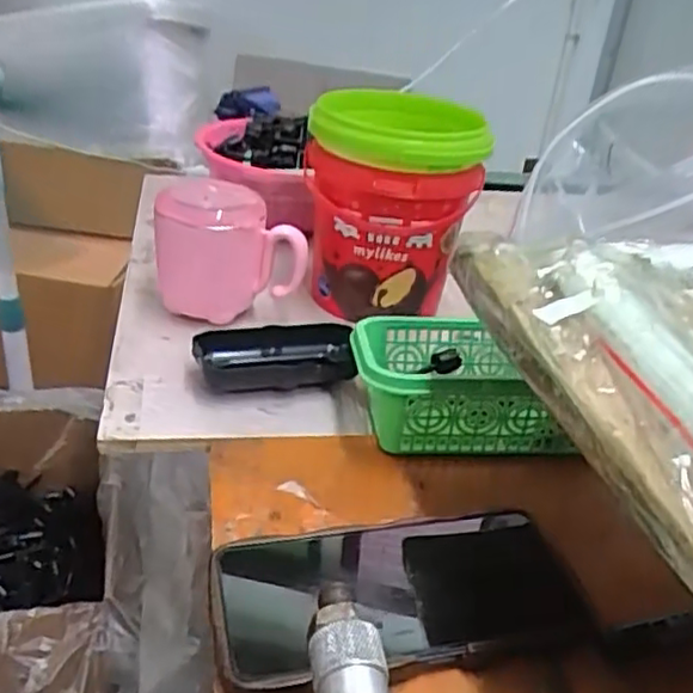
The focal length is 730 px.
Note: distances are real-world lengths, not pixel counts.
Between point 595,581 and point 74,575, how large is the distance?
2.127 ft

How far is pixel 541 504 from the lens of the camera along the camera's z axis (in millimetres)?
412

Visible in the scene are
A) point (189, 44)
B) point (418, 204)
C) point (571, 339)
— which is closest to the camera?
point (571, 339)

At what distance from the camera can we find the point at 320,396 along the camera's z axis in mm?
484

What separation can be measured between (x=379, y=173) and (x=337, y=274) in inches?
3.57

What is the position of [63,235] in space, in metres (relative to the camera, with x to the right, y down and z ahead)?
(-0.595, -0.233, 1.547)

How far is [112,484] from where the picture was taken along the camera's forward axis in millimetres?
768

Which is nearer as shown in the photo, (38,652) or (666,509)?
(666,509)

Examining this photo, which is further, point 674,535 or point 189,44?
point 189,44

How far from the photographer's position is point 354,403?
1.594 feet

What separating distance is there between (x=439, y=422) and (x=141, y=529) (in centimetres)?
52.5

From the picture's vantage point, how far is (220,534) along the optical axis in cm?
37.0

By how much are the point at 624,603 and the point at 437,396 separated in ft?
0.463

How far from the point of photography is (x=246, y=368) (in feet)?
1.625

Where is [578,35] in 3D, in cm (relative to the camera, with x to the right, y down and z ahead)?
(51.7, -69.3, 163.6)

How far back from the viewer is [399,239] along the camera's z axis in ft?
1.751

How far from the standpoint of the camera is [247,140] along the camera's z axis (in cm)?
74.0

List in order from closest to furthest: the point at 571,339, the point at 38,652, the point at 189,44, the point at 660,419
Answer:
the point at 660,419, the point at 571,339, the point at 38,652, the point at 189,44

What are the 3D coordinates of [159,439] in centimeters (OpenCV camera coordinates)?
(-11.0, 5.5, 43.3)

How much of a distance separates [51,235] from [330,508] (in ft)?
4.423

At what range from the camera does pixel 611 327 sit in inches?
11.13

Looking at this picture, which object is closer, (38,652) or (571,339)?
(571,339)

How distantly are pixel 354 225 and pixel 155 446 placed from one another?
0.730 ft
